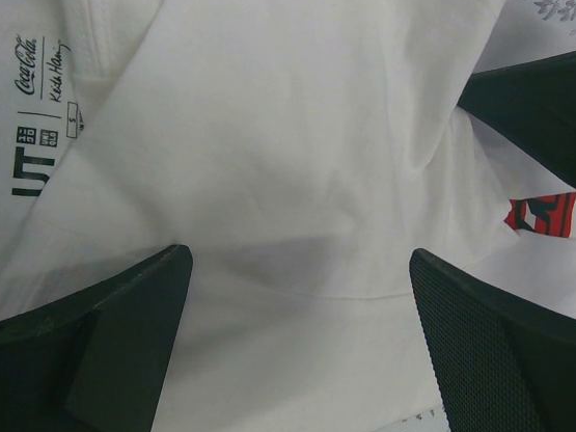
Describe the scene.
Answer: White fabric, apparently a garment, fills most of the view, with soft creases across it. Printed black text and logos appear at the upper left, and a bit of red with dark markings shows at the right. Dark gripper parts reach in from the lower corners, and another dark piece comes in at the upper right.
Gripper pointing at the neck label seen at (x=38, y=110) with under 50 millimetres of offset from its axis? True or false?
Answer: false
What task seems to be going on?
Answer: A gripper seems to be handling or folding a white garment.
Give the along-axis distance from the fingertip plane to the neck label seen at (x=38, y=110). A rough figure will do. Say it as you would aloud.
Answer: seventeen millimetres
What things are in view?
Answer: White fabric with a printed neck label, a red patch with dark markings, and dark gripper parts are in view.
